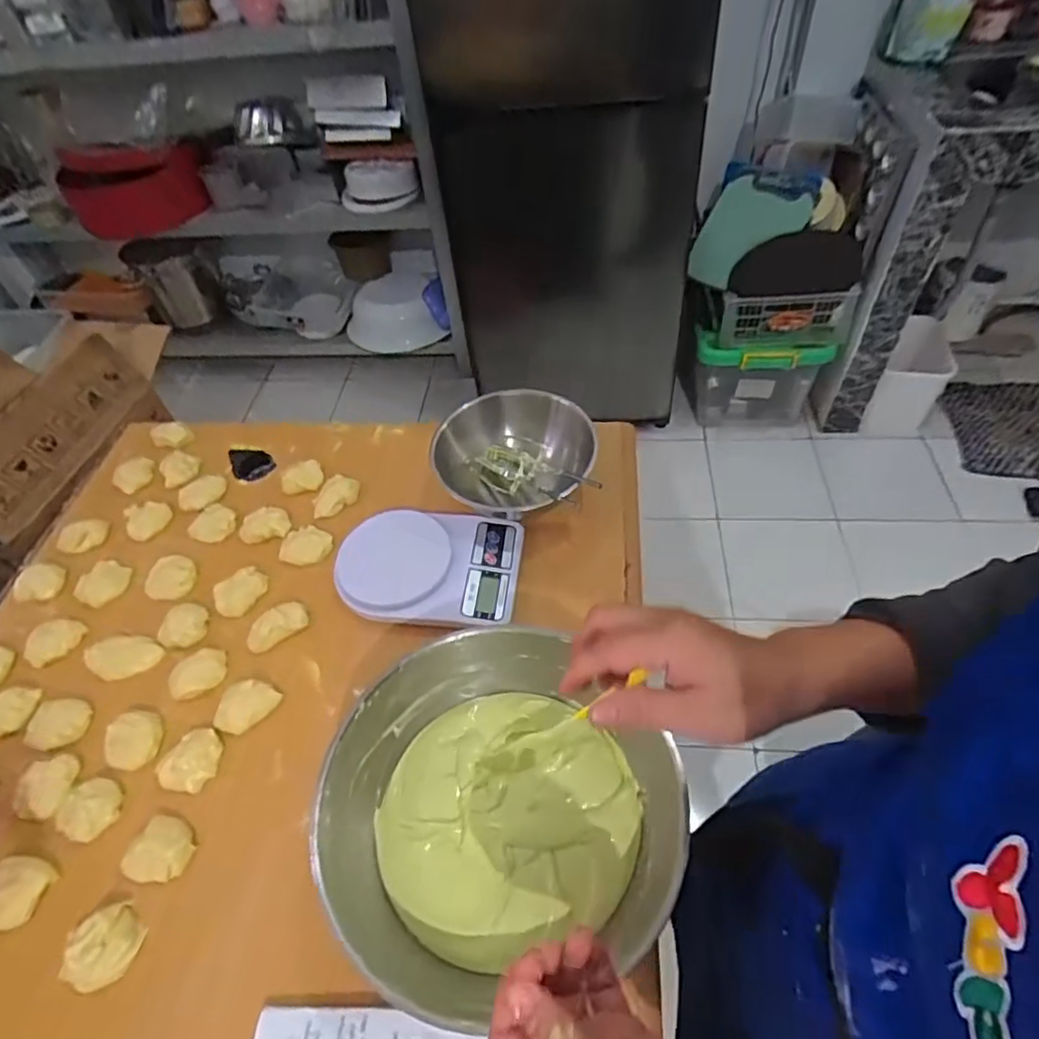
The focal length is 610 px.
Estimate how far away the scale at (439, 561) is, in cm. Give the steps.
Opposite edges: (335, 559), (518, 574)
True size ≈ 19.9 cm
Apparent size = √((518 − 335)² + (574 − 559)²) = 184 px
Distance from the camera = focal length × true size / apparent size = 610 × 19.9 / 184 = 66.0 cm
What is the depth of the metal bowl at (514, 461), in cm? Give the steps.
Opposite edges: (430, 452), (597, 452)
True size ≈ 19.9 cm
Apparent size = 597 − 430 = 167 px
Distance from the camera = focal length × true size / apparent size = 610 × 19.9 / 167 = 72.7 cm
